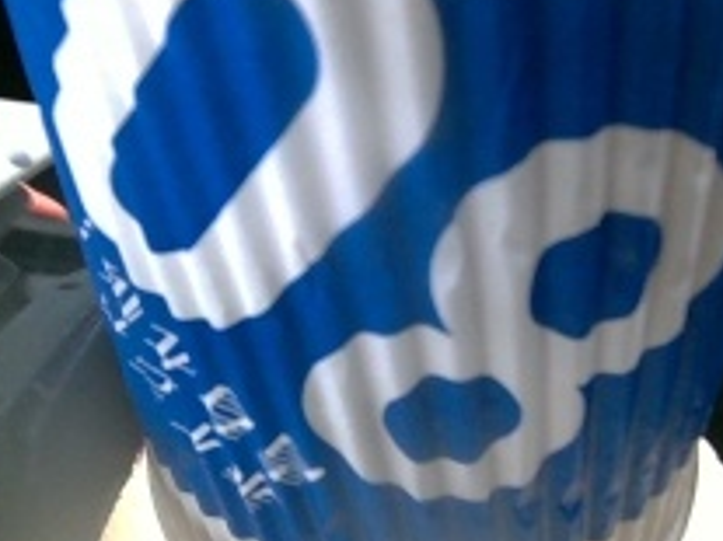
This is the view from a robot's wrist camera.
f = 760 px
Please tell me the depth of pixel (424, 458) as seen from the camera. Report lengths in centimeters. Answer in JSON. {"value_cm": 6.2}
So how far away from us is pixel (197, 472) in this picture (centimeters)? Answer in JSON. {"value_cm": 7.0}
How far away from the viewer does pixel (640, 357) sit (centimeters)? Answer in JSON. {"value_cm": 6.1}
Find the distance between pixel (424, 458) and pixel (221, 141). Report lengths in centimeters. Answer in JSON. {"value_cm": 3.1}
